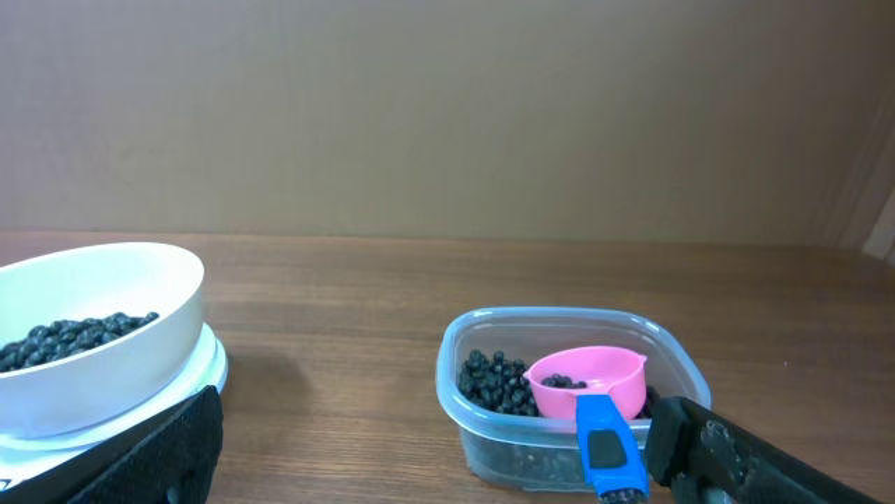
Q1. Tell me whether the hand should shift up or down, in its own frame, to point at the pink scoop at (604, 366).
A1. Down

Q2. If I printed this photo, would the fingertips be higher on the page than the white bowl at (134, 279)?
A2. No

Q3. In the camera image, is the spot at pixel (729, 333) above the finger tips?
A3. Yes

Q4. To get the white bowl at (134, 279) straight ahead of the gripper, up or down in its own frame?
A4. Down

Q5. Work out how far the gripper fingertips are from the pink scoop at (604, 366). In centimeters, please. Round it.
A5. 26 centimeters

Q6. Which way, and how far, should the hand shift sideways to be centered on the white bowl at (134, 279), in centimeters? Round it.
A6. 26 centimeters to the left

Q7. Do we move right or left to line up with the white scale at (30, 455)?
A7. Left

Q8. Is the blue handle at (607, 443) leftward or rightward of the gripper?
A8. Right

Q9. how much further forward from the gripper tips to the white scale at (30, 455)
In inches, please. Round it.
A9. 5 inches

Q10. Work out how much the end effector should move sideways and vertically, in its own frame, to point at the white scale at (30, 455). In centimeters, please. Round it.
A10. 25 centimeters to the left; 15 centimeters down

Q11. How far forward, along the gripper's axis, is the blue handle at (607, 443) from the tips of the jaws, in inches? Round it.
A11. 3 inches

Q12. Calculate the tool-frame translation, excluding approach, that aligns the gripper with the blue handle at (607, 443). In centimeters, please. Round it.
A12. 7 centimeters to the right; 9 centimeters down

